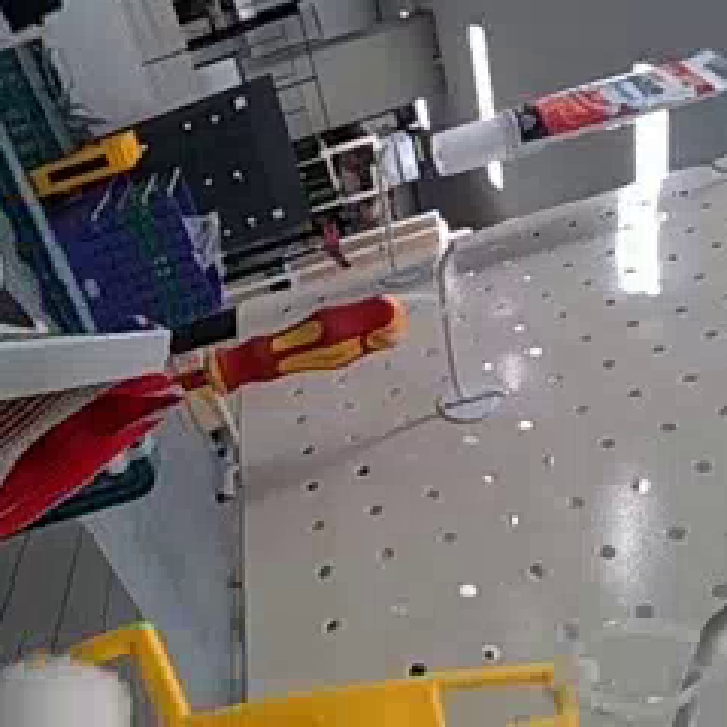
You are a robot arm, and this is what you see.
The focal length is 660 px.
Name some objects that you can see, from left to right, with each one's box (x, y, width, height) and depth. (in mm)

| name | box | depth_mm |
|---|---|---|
| blue plastic basket | [51, 170, 170, 163] | 2506 |
| black pegboard panel | [136, 76, 173, 175] | 3143 |
| metal wire stand | [436, 242, 70, 182] | 361 |

